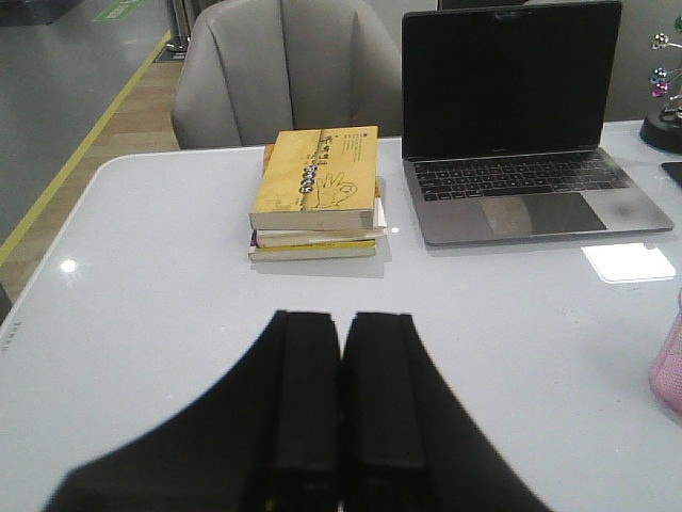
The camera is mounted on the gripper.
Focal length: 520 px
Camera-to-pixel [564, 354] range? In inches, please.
19.8 inches.

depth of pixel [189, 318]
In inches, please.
22.2 inches.

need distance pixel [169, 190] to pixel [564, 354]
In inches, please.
22.2 inches.

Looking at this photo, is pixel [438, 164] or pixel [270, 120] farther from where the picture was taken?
Pixel [270, 120].

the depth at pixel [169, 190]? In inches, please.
30.2 inches.

